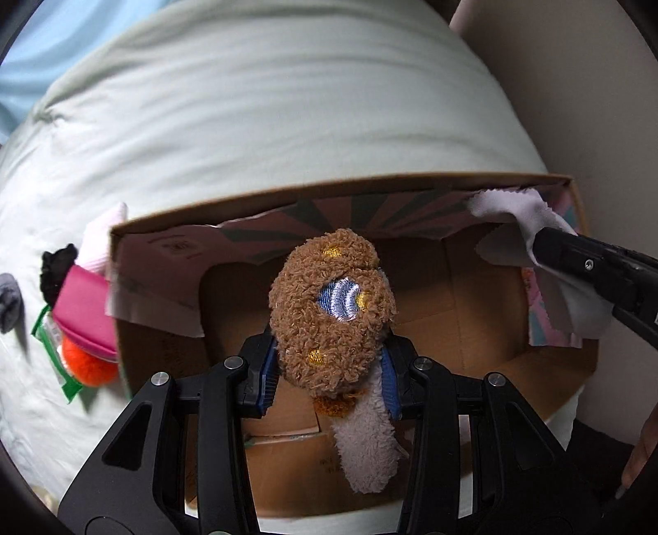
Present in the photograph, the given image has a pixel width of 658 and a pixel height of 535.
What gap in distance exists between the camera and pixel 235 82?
21.5 centimetres

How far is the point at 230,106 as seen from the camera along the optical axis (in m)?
0.210

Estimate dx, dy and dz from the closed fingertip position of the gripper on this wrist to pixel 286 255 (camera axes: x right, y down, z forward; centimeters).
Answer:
(-3.0, -3.4, 5.0)

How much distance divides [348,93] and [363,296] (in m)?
0.227

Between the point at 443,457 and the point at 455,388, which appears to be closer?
the point at 443,457

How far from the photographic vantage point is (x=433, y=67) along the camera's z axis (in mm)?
235

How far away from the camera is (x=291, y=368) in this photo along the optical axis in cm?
7.2

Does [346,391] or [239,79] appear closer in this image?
[346,391]

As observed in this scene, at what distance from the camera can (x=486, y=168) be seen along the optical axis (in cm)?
21.5

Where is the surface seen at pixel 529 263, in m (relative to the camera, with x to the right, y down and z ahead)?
(0.119, 0.005, 0.115)

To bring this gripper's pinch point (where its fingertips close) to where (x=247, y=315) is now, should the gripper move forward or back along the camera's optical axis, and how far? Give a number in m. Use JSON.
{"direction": "forward", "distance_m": 0.045}

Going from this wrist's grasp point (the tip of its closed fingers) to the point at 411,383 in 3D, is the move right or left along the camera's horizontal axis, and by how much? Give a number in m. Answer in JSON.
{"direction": "right", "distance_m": 0.025}

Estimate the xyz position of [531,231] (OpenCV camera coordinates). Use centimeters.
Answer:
(9.9, -1.1, 9.4)

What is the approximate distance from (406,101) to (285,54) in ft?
0.499

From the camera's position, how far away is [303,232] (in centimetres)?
14.0

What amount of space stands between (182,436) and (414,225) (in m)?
0.162

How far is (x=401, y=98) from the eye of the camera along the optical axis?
0.730 ft

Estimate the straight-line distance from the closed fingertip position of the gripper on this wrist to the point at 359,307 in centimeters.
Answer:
5.7

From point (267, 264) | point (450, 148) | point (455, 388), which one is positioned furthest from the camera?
point (450, 148)

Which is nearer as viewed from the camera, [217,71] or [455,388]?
[455,388]

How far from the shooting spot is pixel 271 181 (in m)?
0.201

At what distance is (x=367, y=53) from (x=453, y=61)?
0.129 meters

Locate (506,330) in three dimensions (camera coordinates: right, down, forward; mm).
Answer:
(164, 71, 184)

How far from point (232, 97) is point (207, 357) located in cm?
24.5

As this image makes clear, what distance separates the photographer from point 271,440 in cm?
15.5

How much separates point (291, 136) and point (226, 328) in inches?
6.72

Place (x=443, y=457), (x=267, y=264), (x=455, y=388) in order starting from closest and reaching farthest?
(x=443, y=457)
(x=455, y=388)
(x=267, y=264)
